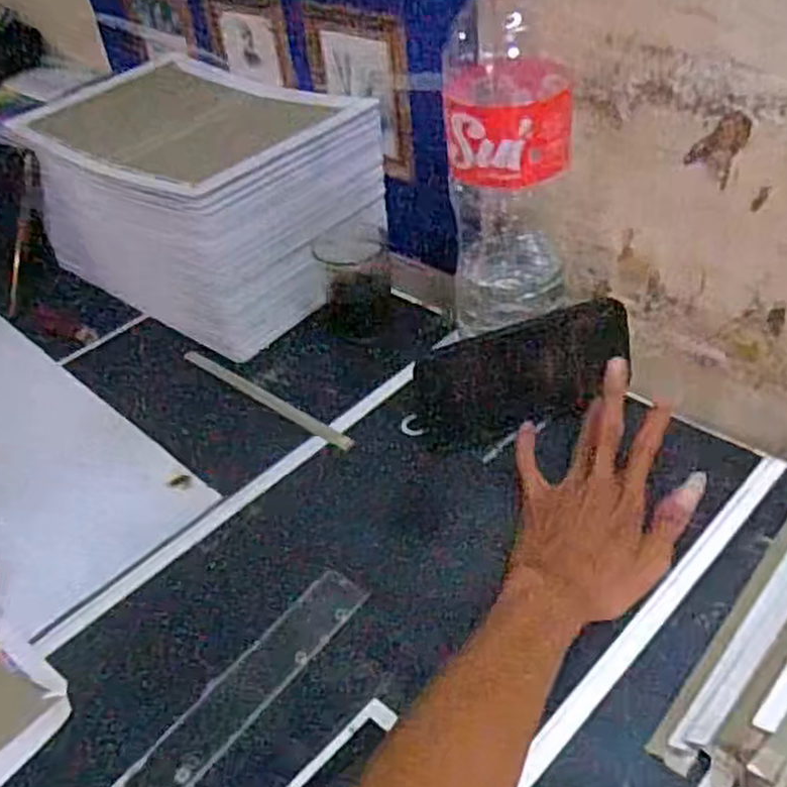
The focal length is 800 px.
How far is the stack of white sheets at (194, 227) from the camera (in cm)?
78.6
